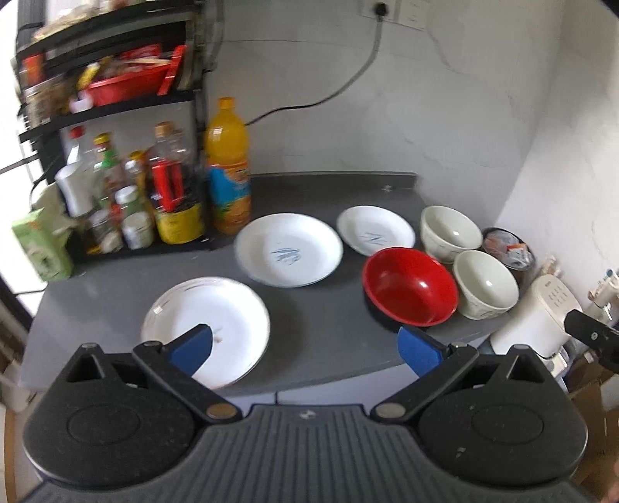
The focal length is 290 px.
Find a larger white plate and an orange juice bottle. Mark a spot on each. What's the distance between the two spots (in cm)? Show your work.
Larger white plate: pixel (286, 250), depth ≈ 59.1 cm
Orange juice bottle: pixel (226, 142), depth ≈ 46.7 cm
Gap in the image plane ≈ 21.6 cm
Depth gap = 59.1 − 46.7 = 12.4 cm
Straight-line distance = √(gap in the image plane² + depth gap²) = √(21.6² + 12.4²) = 24.9 cm
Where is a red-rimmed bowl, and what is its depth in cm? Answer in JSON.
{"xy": [409, 289], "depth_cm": 51.8}
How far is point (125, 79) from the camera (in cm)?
33.1
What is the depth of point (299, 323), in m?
0.475
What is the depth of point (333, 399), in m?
0.514
